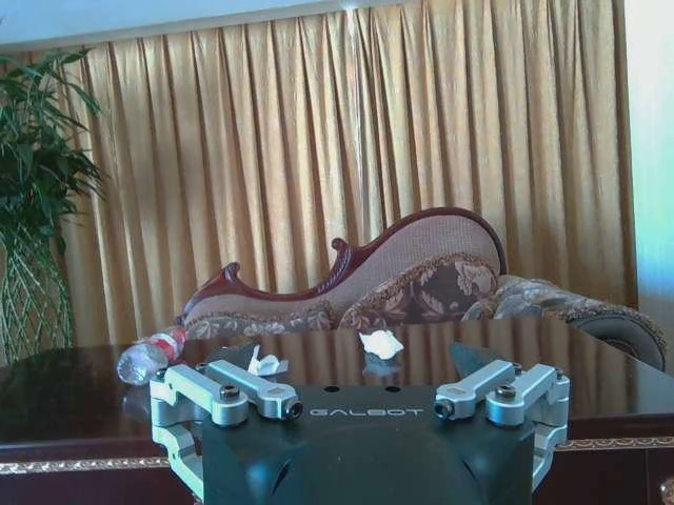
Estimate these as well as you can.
| the surface at (621, 283) depth (from camera) | 2.53 m. |
| excess range of the surface at (230, 174) relative to the surface at (427, 300) | 0.87 m. |
| the surface at (408, 75) z distance from camera | 2.58 m. |
| the surface at (593, 65) camera distance | 2.50 m. |
| the surface at (573, 29) to the surface at (621, 283) straight line | 1.59 m. |
| the surface at (101, 142) depth | 2.69 m. |
| depth reading for the surface at (573, 29) | 2.49 m. |
